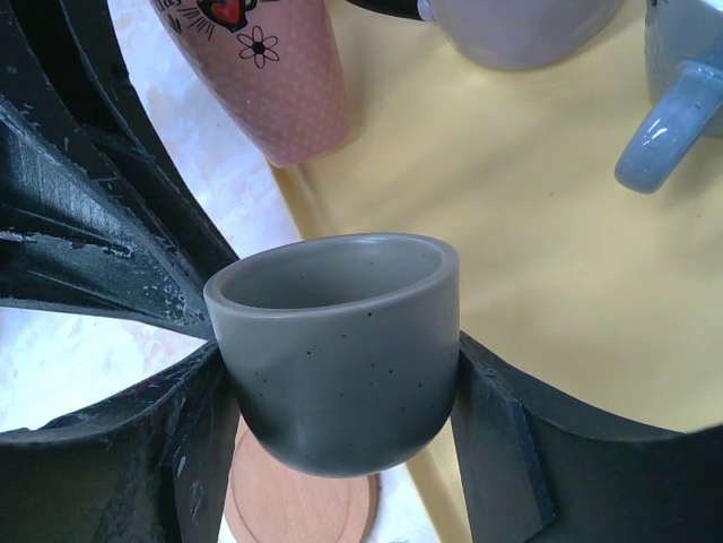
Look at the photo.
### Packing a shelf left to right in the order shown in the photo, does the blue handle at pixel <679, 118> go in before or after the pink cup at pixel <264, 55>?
after

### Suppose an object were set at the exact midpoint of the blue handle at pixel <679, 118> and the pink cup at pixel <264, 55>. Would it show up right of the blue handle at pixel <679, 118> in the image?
no

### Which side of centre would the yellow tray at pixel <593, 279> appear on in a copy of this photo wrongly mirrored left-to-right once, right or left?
left

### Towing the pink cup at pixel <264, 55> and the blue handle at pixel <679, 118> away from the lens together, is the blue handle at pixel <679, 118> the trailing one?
yes

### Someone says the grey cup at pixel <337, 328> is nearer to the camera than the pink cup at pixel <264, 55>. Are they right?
yes

